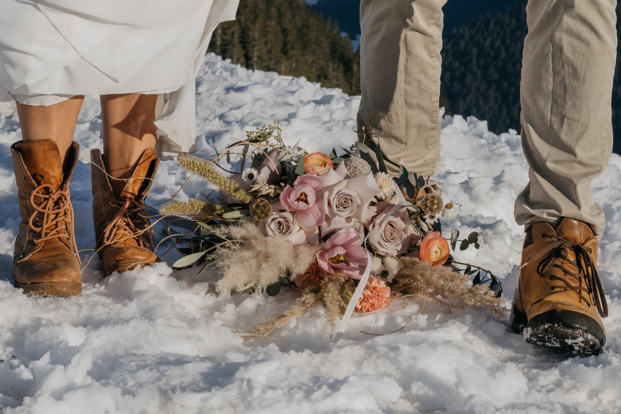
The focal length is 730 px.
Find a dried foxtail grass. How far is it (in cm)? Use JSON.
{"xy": [446, 285], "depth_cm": 98.7}
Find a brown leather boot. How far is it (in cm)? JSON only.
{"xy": [45, 220], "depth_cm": 104.2}
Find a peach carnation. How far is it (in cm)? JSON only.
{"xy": [373, 296], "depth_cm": 99.8}
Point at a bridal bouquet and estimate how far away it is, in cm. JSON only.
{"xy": [327, 231], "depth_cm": 102.1}
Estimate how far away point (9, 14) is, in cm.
95.2
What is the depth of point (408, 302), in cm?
103.3
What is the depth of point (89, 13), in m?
0.961
